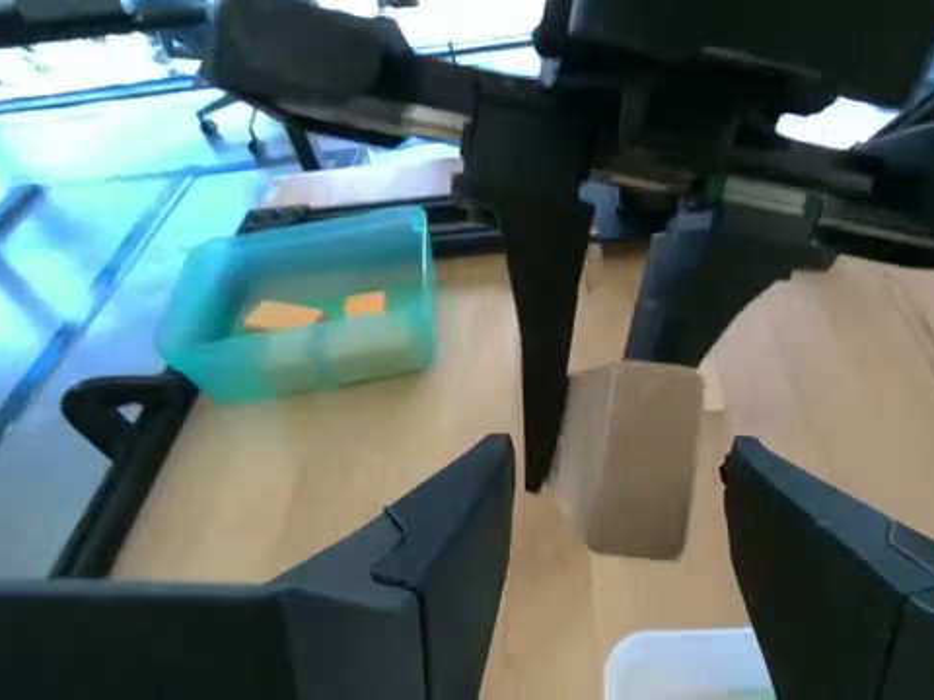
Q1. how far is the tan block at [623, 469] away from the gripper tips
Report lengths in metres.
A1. 0.005

